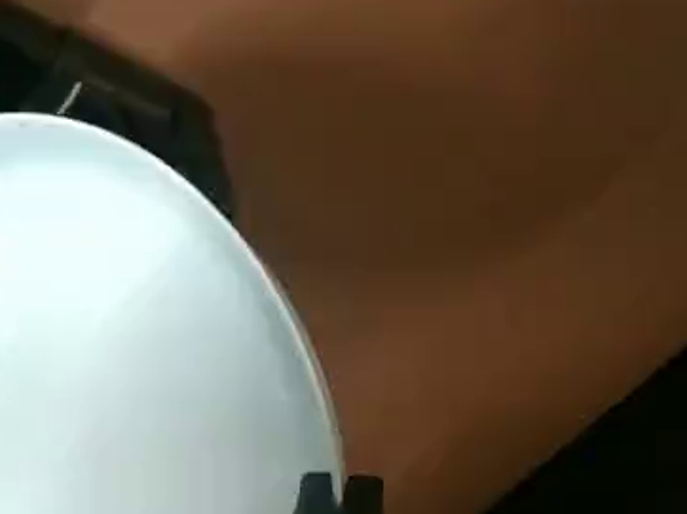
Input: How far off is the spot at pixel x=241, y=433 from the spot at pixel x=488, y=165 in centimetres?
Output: 26.3
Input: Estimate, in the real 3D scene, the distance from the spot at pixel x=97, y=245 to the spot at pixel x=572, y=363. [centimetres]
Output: 44.5
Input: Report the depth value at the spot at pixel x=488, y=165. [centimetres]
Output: 38.9
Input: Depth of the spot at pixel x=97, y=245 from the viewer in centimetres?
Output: 17.1
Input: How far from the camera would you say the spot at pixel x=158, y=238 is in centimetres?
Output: 16.4
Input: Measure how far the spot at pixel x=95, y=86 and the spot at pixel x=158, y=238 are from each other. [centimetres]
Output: 13.9
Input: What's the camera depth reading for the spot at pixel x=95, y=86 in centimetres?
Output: 27.8
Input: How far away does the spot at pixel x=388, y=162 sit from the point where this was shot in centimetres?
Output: 37.0
